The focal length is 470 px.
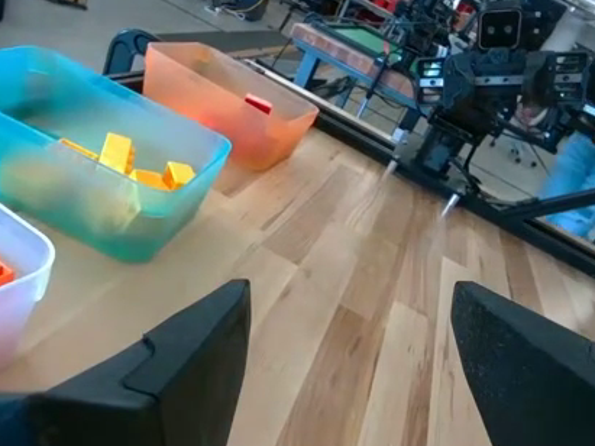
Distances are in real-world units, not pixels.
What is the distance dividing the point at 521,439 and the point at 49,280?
0.279 metres

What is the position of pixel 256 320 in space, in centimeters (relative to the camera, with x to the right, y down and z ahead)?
(-2.8, 6.8, 32.8)

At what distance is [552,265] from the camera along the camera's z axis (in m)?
0.666

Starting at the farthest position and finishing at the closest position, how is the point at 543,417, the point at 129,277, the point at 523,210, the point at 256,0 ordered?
the point at 256,0, the point at 523,210, the point at 129,277, the point at 543,417

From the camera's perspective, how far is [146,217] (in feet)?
0.976

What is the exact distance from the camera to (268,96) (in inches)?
24.67

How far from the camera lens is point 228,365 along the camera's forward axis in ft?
0.284

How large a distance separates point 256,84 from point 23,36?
9.779ft

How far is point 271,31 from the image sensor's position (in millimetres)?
6055

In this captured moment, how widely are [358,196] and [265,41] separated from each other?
5.335 meters

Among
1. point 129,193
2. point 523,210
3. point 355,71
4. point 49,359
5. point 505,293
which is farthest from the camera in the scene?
point 355,71

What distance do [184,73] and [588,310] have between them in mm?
569

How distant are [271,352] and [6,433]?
0.281m

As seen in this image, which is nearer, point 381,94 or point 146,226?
point 146,226

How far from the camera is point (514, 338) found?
0.258 feet

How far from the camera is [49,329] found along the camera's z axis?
0.258 m

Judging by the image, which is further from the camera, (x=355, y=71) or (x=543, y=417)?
(x=355, y=71)

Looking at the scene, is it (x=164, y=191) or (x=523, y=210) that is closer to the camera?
(x=164, y=191)

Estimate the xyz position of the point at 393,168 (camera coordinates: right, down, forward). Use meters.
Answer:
(0.147, -0.084, 0.718)

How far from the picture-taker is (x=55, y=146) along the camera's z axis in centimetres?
28.6

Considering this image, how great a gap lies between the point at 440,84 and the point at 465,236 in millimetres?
207

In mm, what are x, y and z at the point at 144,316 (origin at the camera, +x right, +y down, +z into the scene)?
(-94, 57, 291)

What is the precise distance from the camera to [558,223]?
30.17 inches
